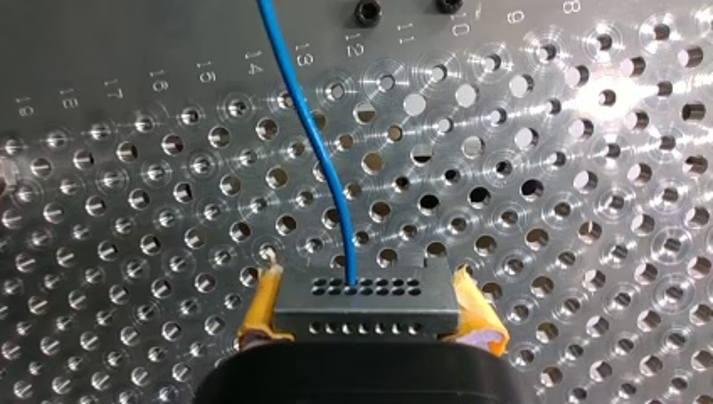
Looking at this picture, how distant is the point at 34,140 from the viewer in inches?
8.42

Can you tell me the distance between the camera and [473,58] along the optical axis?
0.628 ft

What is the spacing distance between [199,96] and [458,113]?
0.103 metres

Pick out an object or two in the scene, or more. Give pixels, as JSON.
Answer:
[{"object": "dark connector", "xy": [365, 298]}]

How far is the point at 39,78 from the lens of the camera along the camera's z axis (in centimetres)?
20.8

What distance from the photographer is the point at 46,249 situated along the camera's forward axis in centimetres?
22.4

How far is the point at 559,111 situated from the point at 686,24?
5.3 centimetres

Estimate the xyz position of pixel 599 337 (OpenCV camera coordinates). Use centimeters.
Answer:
(9.9, 5.0, 20.9)

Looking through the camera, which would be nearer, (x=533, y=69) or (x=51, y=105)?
(x=533, y=69)

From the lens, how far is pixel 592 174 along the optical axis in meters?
0.196

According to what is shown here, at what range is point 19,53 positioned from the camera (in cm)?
20.7

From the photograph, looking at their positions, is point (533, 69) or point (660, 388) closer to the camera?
point (533, 69)

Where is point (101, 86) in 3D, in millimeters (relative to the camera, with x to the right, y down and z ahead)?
(-104, -53, 207)

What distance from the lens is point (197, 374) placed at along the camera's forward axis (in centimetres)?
22.9

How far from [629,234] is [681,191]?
25 millimetres

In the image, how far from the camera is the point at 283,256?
0.215 meters

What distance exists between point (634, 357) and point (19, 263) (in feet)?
0.879
